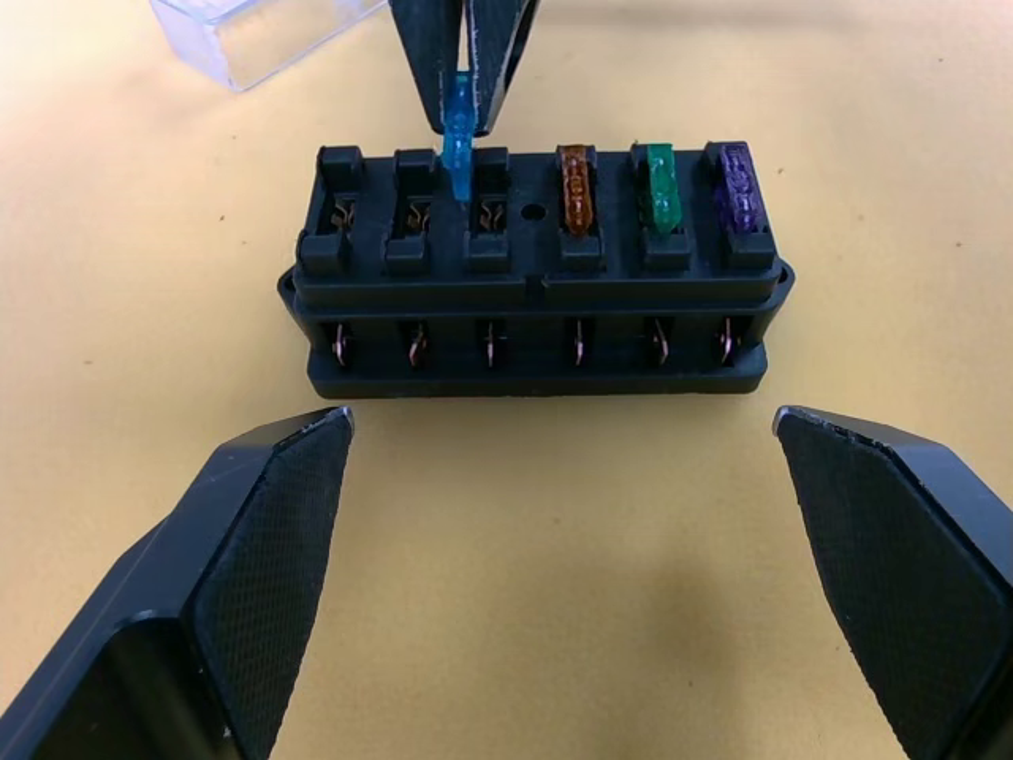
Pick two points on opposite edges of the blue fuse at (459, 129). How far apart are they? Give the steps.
Real size ≈ 2.1 cm
Edges: (455, 198), (463, 72)
Apparent size = √((463 − 455)² + (198 − 72)²) = 126 px
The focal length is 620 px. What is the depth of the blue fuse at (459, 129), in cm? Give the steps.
Depth = focal length × real size ÷ apparent size = 620 × 2.1 ÷ 126 = 10.3 cm
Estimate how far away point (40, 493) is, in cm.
12.4
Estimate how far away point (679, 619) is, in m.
0.11
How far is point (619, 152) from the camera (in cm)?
13.1
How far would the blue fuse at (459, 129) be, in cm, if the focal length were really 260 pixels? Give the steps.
Depth = focal length × real size ÷ apparent size = 260 × 2.1 ÷ 126 = 4.3 cm
